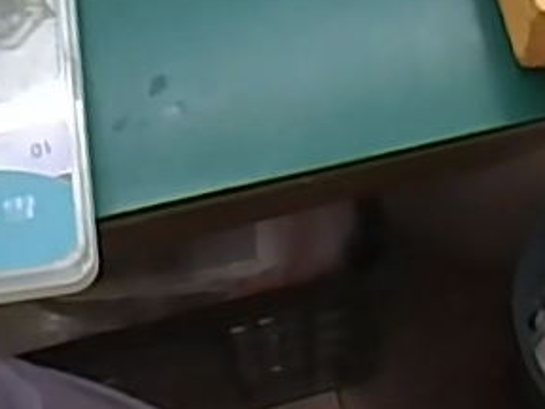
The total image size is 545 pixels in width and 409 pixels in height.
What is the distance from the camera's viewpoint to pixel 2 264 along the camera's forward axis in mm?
294

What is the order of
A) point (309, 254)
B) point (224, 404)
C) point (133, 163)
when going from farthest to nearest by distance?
1. point (224, 404)
2. point (309, 254)
3. point (133, 163)

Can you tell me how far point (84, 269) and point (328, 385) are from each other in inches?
27.66

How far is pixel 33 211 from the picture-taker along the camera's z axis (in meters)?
0.296

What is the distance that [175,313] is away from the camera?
0.816m

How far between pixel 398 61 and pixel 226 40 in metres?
0.055

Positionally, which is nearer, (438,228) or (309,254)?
(309,254)

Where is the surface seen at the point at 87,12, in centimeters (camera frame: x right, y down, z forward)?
(-5.8, -6.1, 34.1)

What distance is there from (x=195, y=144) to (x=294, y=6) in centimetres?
5.8

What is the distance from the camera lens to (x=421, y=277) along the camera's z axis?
3.215 ft

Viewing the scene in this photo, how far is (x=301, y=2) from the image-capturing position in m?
0.345

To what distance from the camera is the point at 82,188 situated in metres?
0.315

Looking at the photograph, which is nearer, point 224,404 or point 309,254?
point 309,254

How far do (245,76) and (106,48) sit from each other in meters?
0.044

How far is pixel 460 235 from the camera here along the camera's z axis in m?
0.966

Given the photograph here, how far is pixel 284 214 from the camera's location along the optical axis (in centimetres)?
75.3

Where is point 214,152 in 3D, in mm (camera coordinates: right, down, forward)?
(-17, -16, 323)

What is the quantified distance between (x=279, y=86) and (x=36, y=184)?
8.1 cm

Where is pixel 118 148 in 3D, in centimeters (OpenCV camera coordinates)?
(-4.6, -1.7, 32.3)

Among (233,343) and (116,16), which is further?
(233,343)

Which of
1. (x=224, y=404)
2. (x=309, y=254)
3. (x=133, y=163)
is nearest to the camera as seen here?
(x=133, y=163)

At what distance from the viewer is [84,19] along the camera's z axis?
13.38 inches

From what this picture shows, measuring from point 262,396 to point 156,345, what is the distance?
0.597 feet
